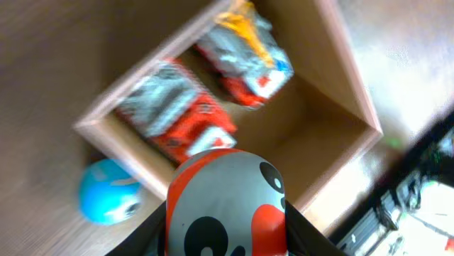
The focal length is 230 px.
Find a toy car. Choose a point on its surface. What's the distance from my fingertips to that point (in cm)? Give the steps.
Where the fingertips would meet: at (225, 210), depth ≈ 9.5 cm
Toy car: at (174, 112), depth ≈ 18.6 cm
Forward = object depth - fingertip depth = 18.6 - 9.5 = 9.1 cm
Right of the fingertips ≈ -4.3 cm
Down from the fingertips ≈ -4.6 cm
Straight-line distance = √(forward² + right² + down²) = √(9.1² + (-4.3)² + (-4.6)²) = 11.1 cm
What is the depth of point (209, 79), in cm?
25.5
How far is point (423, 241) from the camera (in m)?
0.51
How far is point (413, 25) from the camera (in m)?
0.36
